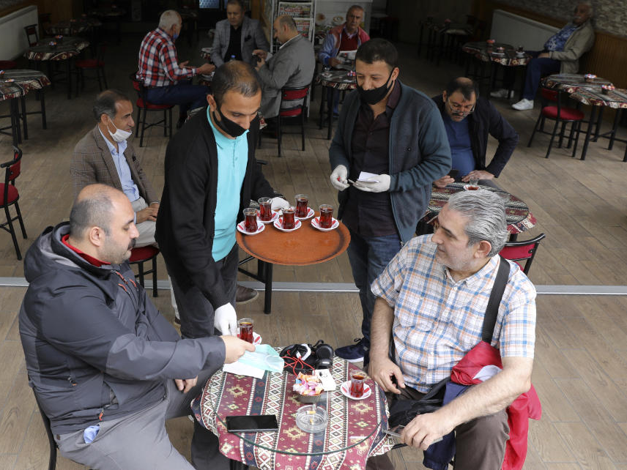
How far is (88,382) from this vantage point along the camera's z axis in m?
2.12

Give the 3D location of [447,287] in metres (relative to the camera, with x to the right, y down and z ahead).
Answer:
(0.53, 0.21, 2.43)

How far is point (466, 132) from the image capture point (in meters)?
4.43

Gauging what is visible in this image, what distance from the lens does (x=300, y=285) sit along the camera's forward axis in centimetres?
447

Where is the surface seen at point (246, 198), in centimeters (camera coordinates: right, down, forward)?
(-32, -18, 295)

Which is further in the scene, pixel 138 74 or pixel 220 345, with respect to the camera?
pixel 138 74

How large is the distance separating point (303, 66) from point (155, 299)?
11.3 feet

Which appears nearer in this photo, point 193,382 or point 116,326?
point 116,326

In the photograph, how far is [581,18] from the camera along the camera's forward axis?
9141 millimetres

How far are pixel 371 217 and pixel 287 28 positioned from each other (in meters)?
3.90

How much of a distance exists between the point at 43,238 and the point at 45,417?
671 millimetres

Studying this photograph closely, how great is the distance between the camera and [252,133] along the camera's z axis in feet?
9.61

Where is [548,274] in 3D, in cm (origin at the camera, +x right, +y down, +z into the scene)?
(181, 30, 478)

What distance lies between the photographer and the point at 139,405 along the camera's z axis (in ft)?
7.50

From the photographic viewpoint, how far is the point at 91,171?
377cm

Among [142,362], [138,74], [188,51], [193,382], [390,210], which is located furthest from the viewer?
[188,51]

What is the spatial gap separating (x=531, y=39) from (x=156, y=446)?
10.8 meters

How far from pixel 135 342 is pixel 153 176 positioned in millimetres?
4484

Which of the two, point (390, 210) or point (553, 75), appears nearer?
point (390, 210)

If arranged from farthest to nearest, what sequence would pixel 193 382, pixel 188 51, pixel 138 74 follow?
pixel 188 51 → pixel 138 74 → pixel 193 382

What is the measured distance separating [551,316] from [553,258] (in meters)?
0.93

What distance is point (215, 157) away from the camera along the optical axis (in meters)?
2.54

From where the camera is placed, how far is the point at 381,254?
330 centimetres
